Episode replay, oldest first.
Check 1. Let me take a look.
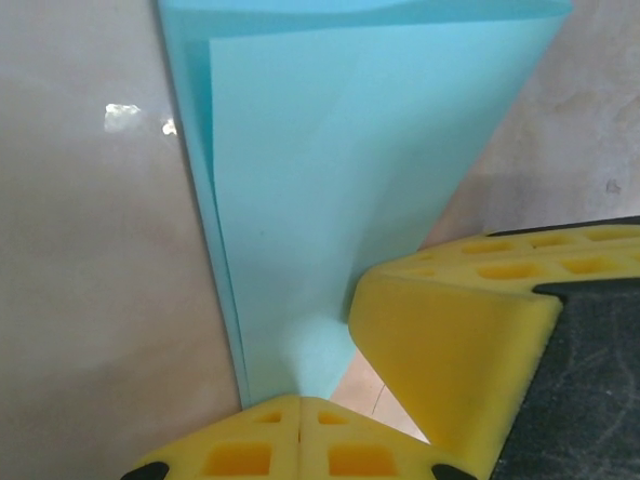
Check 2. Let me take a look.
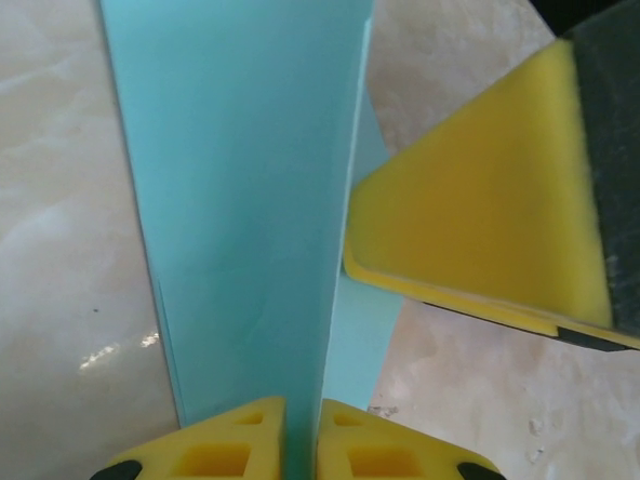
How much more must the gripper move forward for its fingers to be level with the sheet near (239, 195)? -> 41 millimetres
